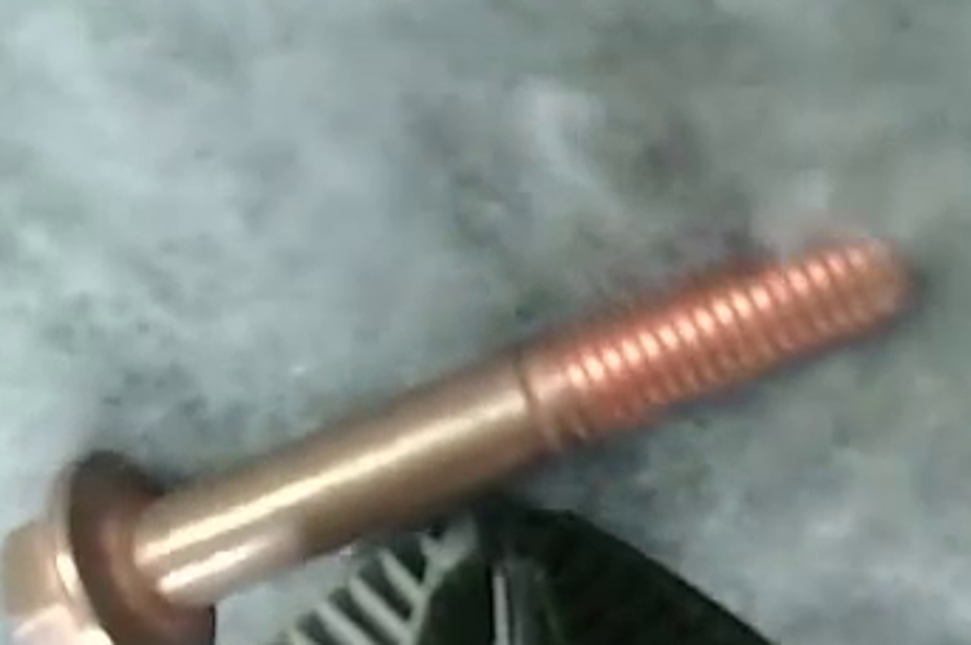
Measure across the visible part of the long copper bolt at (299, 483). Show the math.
Physical span ≈ 7.2 cm
Edge pixels: (16, 627), (718, 272)
Apparent span = √((718 - 16)² + (627 - 272)²) = 787 px
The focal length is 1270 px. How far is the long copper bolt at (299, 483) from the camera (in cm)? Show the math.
Depth = focal length · physical span / apparent span = 1270 · 7.2 / 787 = 11.6 cm
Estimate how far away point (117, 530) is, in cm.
12.0
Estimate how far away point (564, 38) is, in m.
0.102
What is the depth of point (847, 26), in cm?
10.1
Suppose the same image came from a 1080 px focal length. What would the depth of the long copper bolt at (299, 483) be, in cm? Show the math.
Depth = focal length · physical span / apparent span = 1080 · 7.2 / 787 = 9.9 cm
